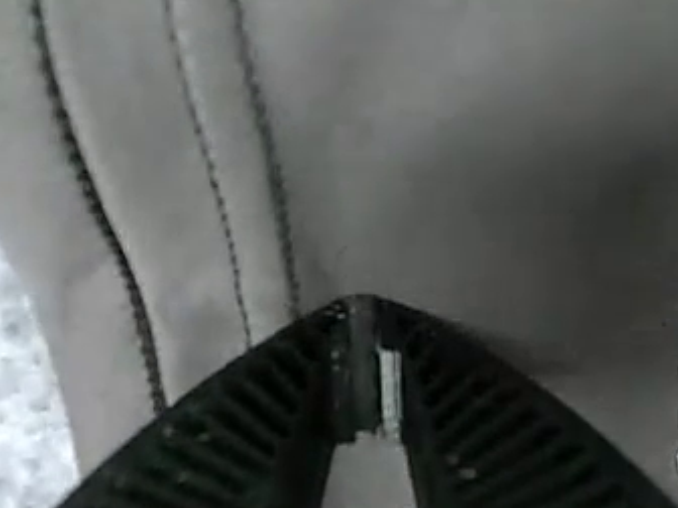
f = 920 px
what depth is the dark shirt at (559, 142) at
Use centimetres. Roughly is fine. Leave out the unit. 11
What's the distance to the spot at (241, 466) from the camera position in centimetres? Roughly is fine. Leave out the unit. 10
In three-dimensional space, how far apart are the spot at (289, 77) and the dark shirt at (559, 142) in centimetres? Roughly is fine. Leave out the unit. 3
